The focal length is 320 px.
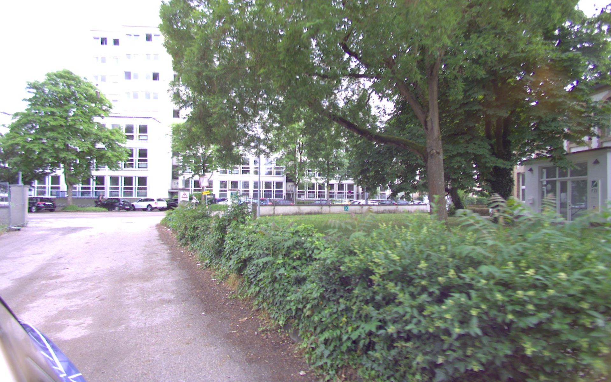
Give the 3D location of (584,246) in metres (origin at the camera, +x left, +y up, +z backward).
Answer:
(-6.94, -1.35, -7.76)

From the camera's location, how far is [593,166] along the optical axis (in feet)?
51.9

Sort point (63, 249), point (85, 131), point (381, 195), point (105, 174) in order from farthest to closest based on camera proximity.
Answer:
1. point (381, 195)
2. point (105, 174)
3. point (85, 131)
4. point (63, 249)

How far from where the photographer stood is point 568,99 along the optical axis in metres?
11.8

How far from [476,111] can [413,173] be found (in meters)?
4.14

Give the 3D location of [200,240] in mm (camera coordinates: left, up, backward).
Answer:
(2664, -1299, -8463)

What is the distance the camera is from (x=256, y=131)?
49.5 feet

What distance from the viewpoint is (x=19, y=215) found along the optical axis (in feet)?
49.4

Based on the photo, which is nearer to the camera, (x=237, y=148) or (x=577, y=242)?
(x=577, y=242)

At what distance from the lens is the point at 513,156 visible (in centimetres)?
1276

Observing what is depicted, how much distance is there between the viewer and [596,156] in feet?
51.4

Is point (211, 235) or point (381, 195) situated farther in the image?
point (381, 195)

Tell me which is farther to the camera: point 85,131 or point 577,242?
point 85,131

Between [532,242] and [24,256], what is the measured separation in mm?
13362

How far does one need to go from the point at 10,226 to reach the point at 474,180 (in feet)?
68.3

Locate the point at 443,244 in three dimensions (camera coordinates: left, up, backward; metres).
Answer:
(-3.74, -1.39, -8.31)

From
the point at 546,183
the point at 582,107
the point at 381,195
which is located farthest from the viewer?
the point at 381,195

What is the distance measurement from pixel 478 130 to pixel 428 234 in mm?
6786

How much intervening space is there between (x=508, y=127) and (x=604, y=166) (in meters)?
5.10

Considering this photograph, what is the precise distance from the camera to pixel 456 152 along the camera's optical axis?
1300 cm

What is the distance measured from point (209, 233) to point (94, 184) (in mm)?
42735

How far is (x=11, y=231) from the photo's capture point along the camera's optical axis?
13414mm

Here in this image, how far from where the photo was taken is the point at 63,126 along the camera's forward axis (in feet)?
96.5
